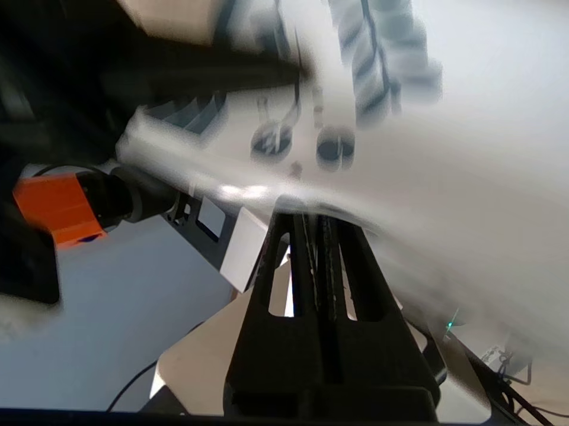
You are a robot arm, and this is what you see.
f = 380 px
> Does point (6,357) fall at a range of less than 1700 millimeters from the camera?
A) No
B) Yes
B
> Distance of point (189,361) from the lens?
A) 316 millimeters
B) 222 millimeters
A
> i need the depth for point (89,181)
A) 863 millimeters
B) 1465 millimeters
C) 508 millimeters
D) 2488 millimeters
C
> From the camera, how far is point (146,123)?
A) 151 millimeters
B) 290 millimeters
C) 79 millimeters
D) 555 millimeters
A
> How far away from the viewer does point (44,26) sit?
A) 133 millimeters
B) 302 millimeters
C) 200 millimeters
A
